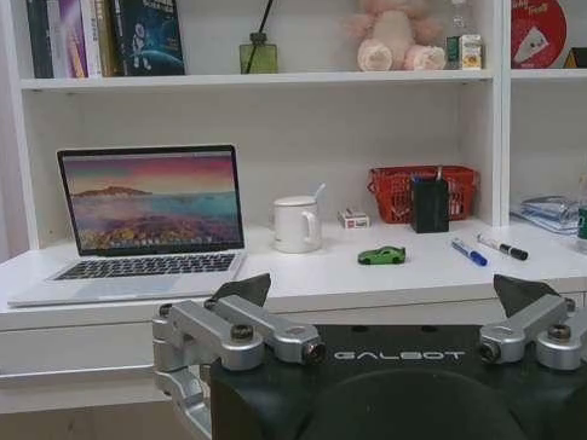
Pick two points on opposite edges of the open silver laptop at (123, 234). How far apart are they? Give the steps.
True size ≈ 21.7 cm
Opposite edges: (119, 148), (127, 299)
Size in pixels = sqrt((127 - 119)^2 + (299 - 148)^2) = 151 px
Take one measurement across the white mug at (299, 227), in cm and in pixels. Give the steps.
True size ≈ 10.7 cm
Opposite edges: (299, 196), (299, 253)
Size in pixels = 253 - 196 = 57 px
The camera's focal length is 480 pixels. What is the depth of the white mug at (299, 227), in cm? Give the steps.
Depth = focal length * true size / size in pixels = 480 * 10.7 / 57 = 90.1 cm
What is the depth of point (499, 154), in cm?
103.8
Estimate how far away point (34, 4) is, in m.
0.957
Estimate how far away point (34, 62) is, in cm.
97.0
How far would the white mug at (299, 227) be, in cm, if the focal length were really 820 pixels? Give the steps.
Depth = focal length * true size / size in pixels = 820 * 10.7 / 57 = 153.9 cm
